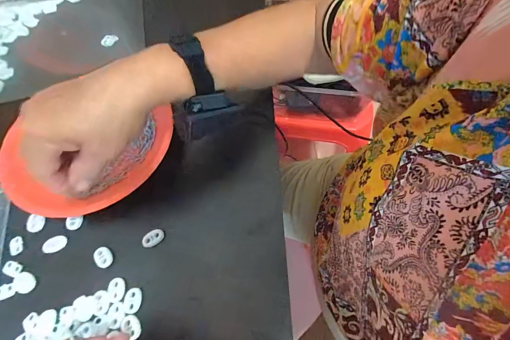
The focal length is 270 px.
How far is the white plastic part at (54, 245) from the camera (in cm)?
28.9
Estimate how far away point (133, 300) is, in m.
0.267
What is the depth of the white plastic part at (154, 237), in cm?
29.5
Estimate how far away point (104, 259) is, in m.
0.283
